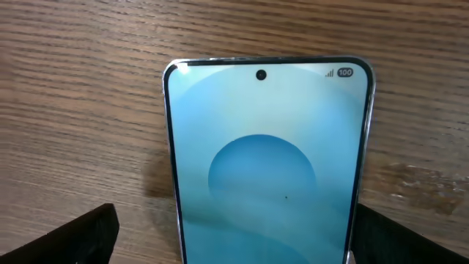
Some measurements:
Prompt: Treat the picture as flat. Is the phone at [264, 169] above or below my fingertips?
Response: above

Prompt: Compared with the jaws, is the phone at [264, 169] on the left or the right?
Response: right

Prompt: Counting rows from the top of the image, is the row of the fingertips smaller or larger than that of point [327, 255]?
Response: smaller

